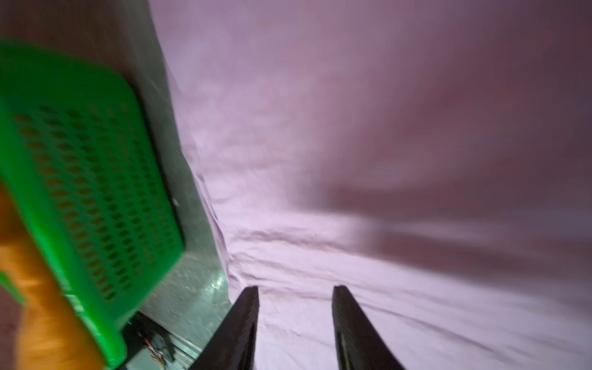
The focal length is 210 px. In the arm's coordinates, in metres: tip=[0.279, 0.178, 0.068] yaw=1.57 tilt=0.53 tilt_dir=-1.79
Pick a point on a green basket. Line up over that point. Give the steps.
Green basket: at (81, 175)
Going straight down, the gripper lands at: (336, 235)
Error right in the image ≈ -0.174 m
Error up in the image ≈ 0.032 m
Image right, in the arm's axes = (cos(yaw), sin(yaw)) = (cos(1.57), sin(1.57)) = (0.001, 1.000)
Image up, in the arm's axes = (-sin(yaw), cos(yaw)) = (-1.000, 0.001)
Move = error right × image right + error up × image up = -0.174 × (0.001, 1.000) + 0.032 × (-1.000, 0.001) = (-0.032, -0.174) m
Goal = tip + move = (0.279, 0.178) + (-0.032, -0.174) = (0.247, 0.004) m
Distance to move = √((-0.032)² + (-0.174)²) = 0.177 m
Lined up to begin with (within 0.02 m)? 0.177 ≥ 0.02, so no
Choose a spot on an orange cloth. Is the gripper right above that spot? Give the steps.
Orange cloth: at (56, 343)
Going straight down, the gripper lands at: (336, 235)
Error right in the image ≈ -0.141 m
Error up in the image ≈ -0.056 m
Image right, in the arm's axes = (cos(yaw), sin(yaw)) = (cos(1.57), sin(1.57)) = (0.001, 1.000)
Image up, in the arm's axes = (-sin(yaw), cos(yaw)) = (-1.000, 0.001)
Move = error right × image right + error up × image up = -0.141 × (0.001, 1.000) + (-0.056) × (-1.000, 0.001) = (0.056, -0.141) m
Goal = tip + move = (0.279, 0.178) + (0.056, -0.141) = (0.335, 0.037) m
Distance to move = √(0.056² + (-0.141)²) = 0.152 m
Lined up (within 0.02 m)? 0.152 ≥ 0.02, so no
